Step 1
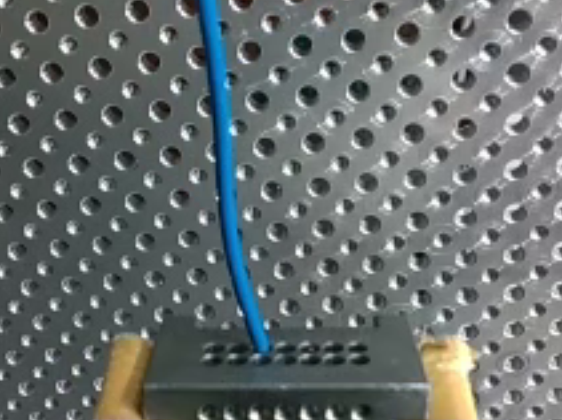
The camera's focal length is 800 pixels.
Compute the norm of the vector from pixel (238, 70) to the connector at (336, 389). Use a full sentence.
The estimated distance from the connector at (336, 389) to pixel (238, 70) is 22.1 centimetres.
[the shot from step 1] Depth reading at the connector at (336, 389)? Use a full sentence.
Relative to the camera, the connector at (336, 389) sits at a depth of 11.1 centimetres.
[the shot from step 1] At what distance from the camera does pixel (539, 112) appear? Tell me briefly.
In camera coordinates, pixel (539, 112) has a depth of 31.4 centimetres.
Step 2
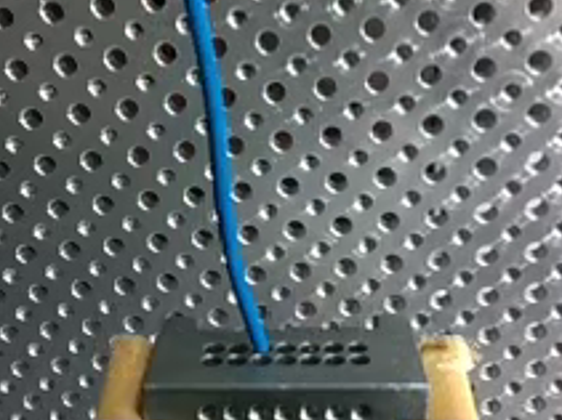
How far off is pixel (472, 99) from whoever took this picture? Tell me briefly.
The distance between the lens and pixel (472, 99) is 31.3 centimetres.
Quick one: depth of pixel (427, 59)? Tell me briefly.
The range from the camera to pixel (427, 59) is 30.7 centimetres.
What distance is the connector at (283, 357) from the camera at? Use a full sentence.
Along the camera's viewing axis, the connector at (283, 357) is 11.9 centimetres out.
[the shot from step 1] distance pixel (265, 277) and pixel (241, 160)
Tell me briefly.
The Euclidean distance from pixel (265, 277) to pixel (241, 160) measures 5.8 centimetres.
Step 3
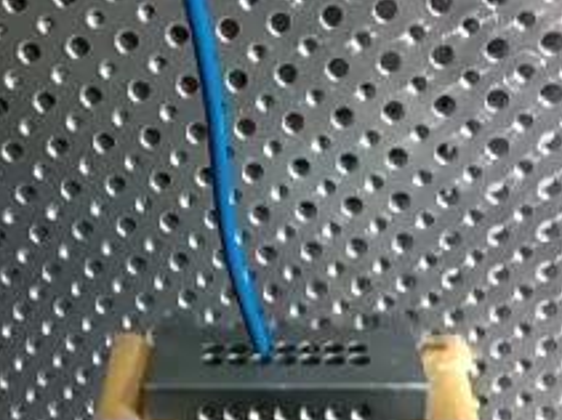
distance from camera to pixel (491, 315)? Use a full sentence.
Relative to the camera, pixel (491, 315) sits at a depth of 35.9 centimetres.
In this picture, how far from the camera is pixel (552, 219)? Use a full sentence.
Relative to the camera, pixel (552, 219) sits at a depth of 33.6 centimetres.
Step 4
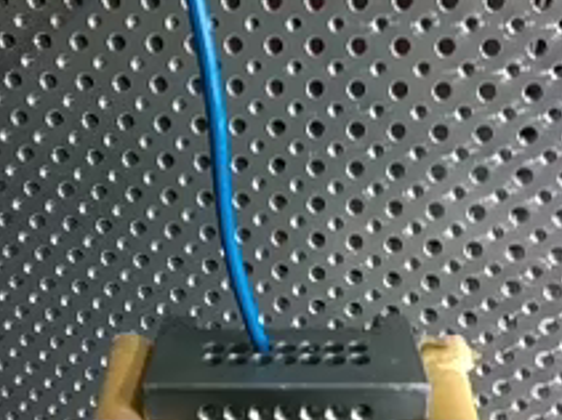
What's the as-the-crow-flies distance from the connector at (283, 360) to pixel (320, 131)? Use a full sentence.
Measured in 3D, the distance from the connector at (283, 360) to pixel (320, 131) is 28.9 centimetres.
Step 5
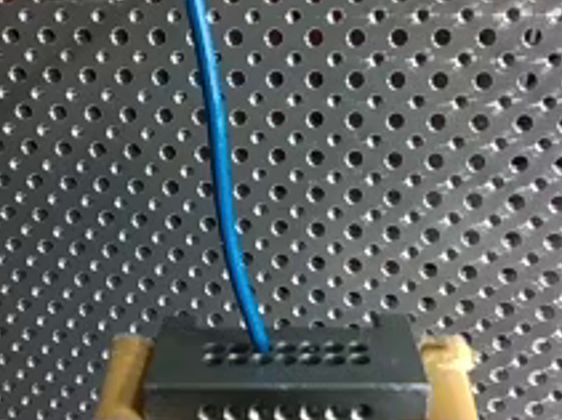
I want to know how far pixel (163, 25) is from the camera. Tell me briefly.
Measured from the camera, pixel (163, 25) is 40.4 centimetres away.
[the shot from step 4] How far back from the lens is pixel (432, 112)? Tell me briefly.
The distance from the camera to pixel (432, 112) is 38.2 centimetres.
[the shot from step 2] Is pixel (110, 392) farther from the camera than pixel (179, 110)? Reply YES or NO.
NO
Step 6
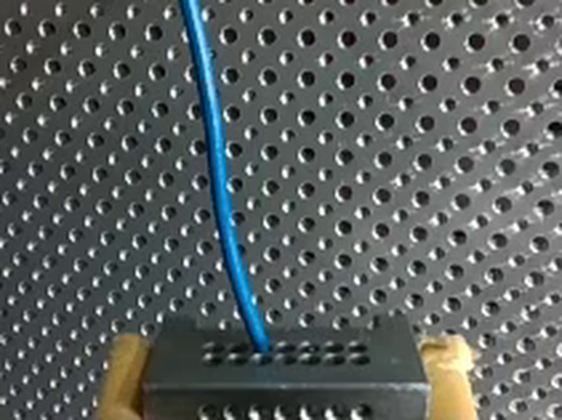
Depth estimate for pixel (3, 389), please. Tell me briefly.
Pixel (3, 389) lies at roughly 53.4 centimetres from the camera.
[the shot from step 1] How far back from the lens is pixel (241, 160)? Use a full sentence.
Seen from the camera, pixel (241, 160) lies at a depth of 33.4 centimetres.
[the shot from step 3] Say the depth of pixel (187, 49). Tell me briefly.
The z-distance from the camera to pixel (187, 49) is 31.6 centimetres.
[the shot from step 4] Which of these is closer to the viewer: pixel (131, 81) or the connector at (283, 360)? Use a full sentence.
Of pixel (131, 81) and the connector at (283, 360), the lower depth value goes to the connector at (283, 360).
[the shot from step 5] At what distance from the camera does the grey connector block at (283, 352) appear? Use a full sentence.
Relative to the camera, the grey connector block at (283, 352) sits at a depth of 12.1 centimetres.
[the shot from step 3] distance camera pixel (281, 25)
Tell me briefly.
Along the camera's viewing axis, pixel (281, 25) is 31.3 centimetres out.
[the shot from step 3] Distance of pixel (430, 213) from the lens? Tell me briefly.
Pixel (430, 213) appears at a camera distance of 33.9 centimetres.
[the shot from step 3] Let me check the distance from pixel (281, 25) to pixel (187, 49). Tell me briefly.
The Euclidean distance from pixel (281, 25) to pixel (187, 49) measures 3.7 centimetres.
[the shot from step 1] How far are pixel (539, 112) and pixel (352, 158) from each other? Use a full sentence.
The actual distance between pixel (539, 112) and pixel (352, 158) is close to 7.4 centimetres.
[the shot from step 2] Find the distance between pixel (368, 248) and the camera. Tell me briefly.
The distance from the camera to pixel (368, 248) is 34.6 centimetres.
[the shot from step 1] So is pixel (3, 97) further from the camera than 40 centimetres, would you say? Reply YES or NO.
NO
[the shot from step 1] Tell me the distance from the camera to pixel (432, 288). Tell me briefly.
In camera coordinates, pixel (432, 288) has a depth of 35.5 centimetres.
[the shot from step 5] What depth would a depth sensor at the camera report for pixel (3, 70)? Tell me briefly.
From the lens, pixel (3, 70) is about 43.0 centimetres away.
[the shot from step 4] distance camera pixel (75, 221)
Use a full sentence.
The estimated depth of pixel (75, 221) from the camera is 45.2 centimetres.
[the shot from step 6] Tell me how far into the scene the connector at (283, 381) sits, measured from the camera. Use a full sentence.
Along the camera's viewing axis, the connector at (283, 381) is 11.3 centimetres out.
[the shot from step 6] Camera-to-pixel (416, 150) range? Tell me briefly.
Measured from the camera, pixel (416, 150) is 40.4 centimetres away.
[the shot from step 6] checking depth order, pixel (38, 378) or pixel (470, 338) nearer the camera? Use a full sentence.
Between pixel (38, 378) and pixel (470, 338), the one that comes first in depth is pixel (470, 338).
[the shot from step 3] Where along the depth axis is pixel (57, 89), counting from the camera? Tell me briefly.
Pixel (57, 89) sits 32.7 centimetres from the camera.
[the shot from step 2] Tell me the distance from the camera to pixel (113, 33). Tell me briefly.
The depth of pixel (113, 33) is 31.1 centimetres.
